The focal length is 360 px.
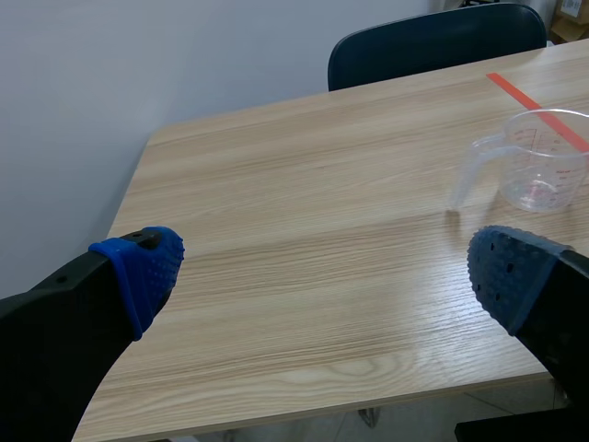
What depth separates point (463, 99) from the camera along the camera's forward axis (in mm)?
609

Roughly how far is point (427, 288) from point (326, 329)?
0.109m

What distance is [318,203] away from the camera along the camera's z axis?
480 millimetres

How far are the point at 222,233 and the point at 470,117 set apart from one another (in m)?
0.425

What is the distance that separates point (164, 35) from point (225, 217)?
1.409 ft

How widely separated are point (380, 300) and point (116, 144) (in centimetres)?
55.1

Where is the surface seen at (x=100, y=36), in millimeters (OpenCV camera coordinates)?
(-322, -314, 585)

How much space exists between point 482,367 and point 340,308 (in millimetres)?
133

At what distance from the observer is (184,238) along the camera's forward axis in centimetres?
47.4

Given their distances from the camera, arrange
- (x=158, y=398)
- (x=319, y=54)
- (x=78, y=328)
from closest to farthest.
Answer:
(x=78, y=328) < (x=158, y=398) < (x=319, y=54)

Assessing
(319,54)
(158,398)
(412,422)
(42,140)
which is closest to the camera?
(158,398)

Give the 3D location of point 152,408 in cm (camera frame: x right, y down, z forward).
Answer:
(-12.8, 16.0, 31.7)

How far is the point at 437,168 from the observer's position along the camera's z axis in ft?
1.609

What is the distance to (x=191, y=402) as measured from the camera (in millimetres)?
315

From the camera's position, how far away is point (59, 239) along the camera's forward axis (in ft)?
1.943

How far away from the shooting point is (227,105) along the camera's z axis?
34.06 inches

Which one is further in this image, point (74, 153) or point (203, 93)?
point (203, 93)

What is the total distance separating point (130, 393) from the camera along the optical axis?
0.330 m

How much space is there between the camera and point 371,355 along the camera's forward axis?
0.320 metres

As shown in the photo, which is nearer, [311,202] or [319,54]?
[311,202]

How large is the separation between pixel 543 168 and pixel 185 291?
396mm

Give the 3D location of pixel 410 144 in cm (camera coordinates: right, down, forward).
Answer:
(17.1, -12.6, 54.2)

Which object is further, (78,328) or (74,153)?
(74,153)
